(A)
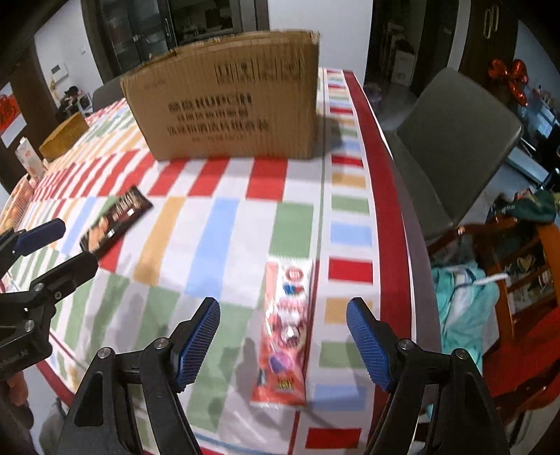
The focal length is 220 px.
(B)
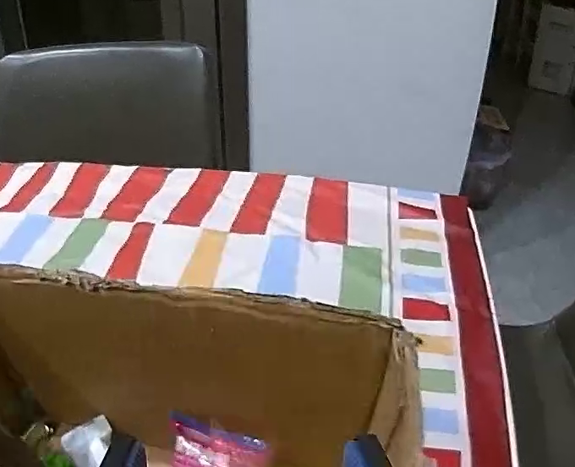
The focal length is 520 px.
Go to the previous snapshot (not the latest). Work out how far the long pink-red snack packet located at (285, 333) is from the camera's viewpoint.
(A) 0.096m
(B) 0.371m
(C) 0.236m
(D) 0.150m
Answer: D
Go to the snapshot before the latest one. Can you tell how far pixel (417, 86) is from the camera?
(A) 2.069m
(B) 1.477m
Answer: A
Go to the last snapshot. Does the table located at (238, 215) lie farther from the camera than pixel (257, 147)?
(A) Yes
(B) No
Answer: B
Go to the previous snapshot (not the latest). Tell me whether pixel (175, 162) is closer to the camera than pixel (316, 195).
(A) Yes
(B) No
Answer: B
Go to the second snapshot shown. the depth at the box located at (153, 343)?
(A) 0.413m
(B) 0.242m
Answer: B
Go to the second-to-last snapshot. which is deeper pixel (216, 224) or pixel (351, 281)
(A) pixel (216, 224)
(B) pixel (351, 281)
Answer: A
